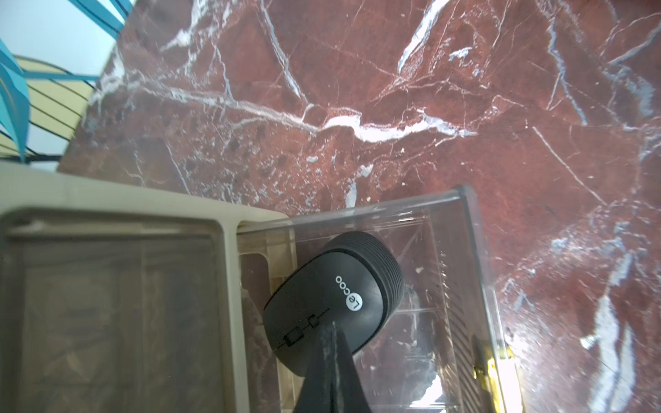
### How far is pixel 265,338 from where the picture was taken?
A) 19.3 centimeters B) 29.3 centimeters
A)

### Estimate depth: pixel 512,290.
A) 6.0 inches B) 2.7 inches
A)

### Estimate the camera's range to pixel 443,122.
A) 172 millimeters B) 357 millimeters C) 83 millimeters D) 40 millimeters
A)

